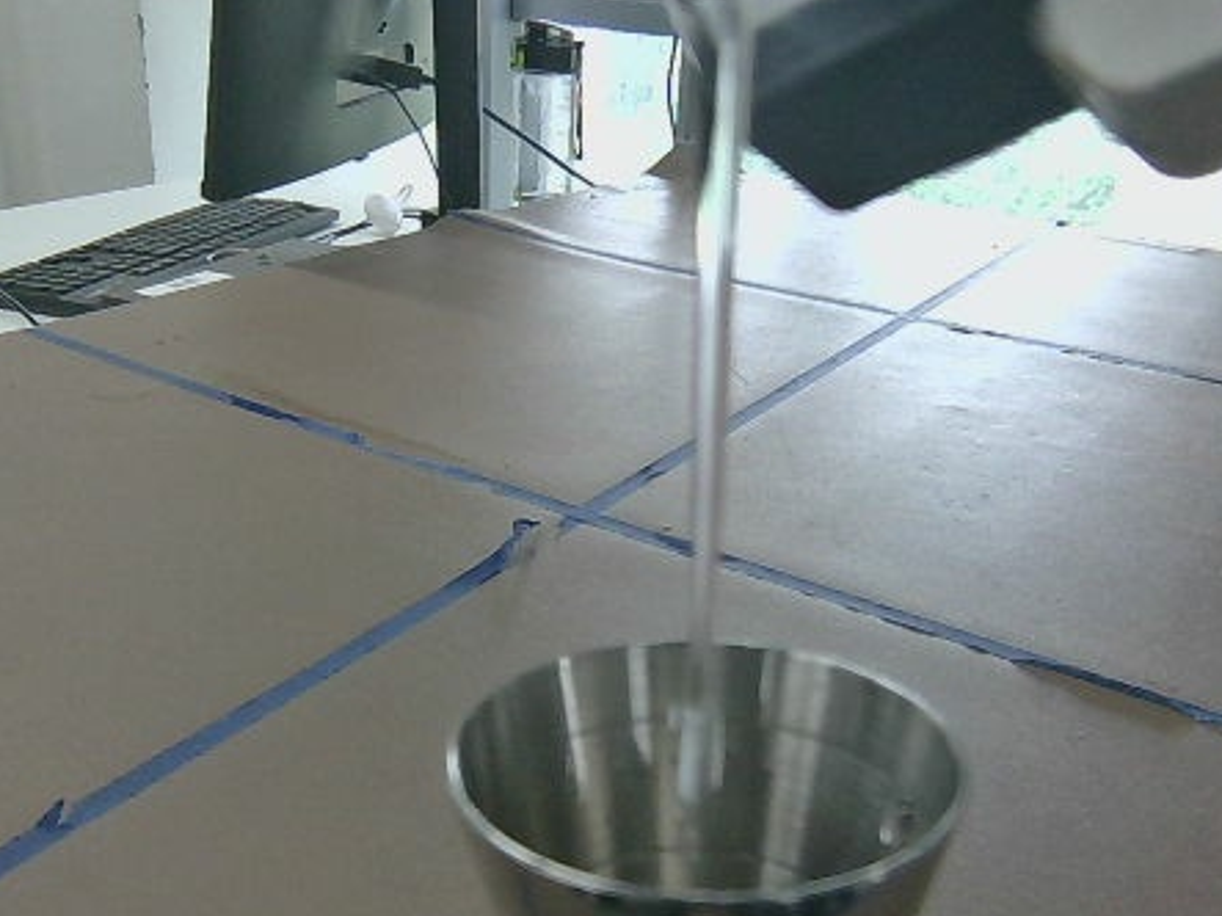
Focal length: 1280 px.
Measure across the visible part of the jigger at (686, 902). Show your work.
Real size ~ 4.1 cm
Edges: (495, 902), (917, 902)
Size in the image = 917 - 495 = 422 px
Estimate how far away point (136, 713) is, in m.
0.413
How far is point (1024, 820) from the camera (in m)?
0.383
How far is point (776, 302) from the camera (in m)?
0.895
